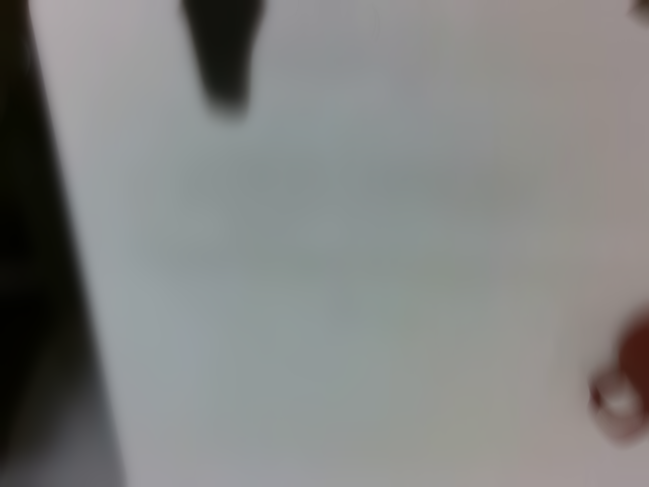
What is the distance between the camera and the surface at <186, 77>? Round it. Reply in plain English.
Looking through the camera, the surface at <186, 77> is about 47 centimeters away.
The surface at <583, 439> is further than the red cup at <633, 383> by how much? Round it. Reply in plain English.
Relative to the camera, the surface at <583, 439> is deeper than the red cup at <633, 383> by 10 centimeters.
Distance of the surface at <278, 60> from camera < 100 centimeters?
Yes.
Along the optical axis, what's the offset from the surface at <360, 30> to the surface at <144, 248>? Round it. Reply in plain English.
Relative to the camera, the surface at <144, 248> is deeper than the surface at <360, 30> by 10 centimeters.
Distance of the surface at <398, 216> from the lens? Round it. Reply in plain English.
The camera is separated from the surface at <398, 216> by 52 centimeters.
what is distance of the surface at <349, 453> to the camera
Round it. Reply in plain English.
The surface at <349, 453> is at a depth of 66 centimeters.
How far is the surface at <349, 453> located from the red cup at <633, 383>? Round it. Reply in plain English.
The 3D distance between the surface at <349, 453> and the red cup at <633, 383> comes to 29 centimeters.
